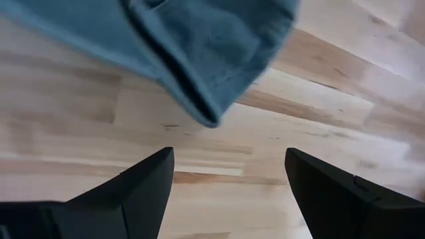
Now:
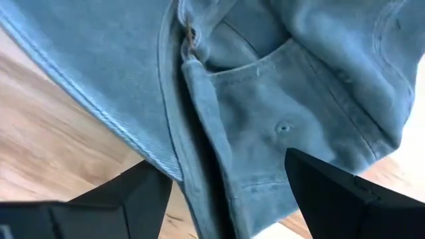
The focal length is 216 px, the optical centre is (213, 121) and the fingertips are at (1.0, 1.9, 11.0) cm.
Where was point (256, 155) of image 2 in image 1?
[206, 60]
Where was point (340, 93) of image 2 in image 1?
out of view
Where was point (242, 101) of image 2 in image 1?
[182, 22]
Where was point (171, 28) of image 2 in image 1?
out of view
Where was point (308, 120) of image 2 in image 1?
[231, 23]
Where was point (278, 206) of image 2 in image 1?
[233, 90]
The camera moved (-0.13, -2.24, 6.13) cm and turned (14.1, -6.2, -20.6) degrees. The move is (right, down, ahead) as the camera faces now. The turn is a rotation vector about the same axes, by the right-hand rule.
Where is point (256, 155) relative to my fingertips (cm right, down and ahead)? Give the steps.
In image 1: (206, 60)
Lens distortion: small
Corrected for the turn = (206, 60) rotated by (-14.1, 6.2, 20.6) degrees = (241, 119)
Disparity in y = 119 - 155 = -36 px
Pixels from centre = 119 - 121 = -2 px
Depth = (focal length * move down - pixels from centre * move ahead) / disparity = (216 * (-2.24) - (-2) * 6.13) / (-36) = (-483.84 - (-12.26)) / (-36) = -471.58 / (-36) = 13.1 cm
Right of the camera = (x - centre x) * depth / focal length = (256 - 213) * 13.1 / 216 = 2.6 cm
Down from the camera = (y - centre y) * depth / focal length = (155 - 121) * 13.1 / 216 = 2.1 cm
Offset = (right, down, depth) - fingertips = (2.6, 2.1, 13.1) - (1.0, 1.9, 11.0) = (1.6, 0.2, 2.1) cm
Between the fingers? no
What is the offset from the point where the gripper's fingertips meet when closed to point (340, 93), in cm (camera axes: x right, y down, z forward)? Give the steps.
In image 1: out of view, so can't triangulate
Depth by eye ~ 11.9 cm
Right of the camera = (x - centre x) * depth / focal length = (340 - 213) * 11.9 / 216 = 7.0 cm
Down from the camera = (y - centre y) * depth / focal length = (93 - 121) * 11.9 / 216 = -1.5 cm
Offset = (right, down, depth) - fingertips = (7.0, -1.5, 11.9) - (1.0, 1.9, 11.0) = (6.0, -3.4, 0.9) cm
Between the fingers? no
